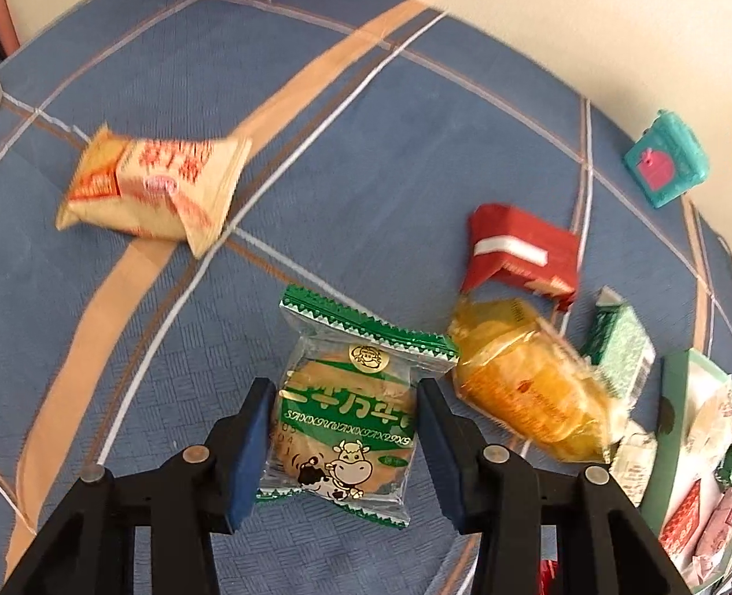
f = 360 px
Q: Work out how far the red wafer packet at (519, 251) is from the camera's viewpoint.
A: 7.3 inches
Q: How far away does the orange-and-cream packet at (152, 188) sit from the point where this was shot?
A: 5.4 inches
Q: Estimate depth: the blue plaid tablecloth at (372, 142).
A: 8.5 inches
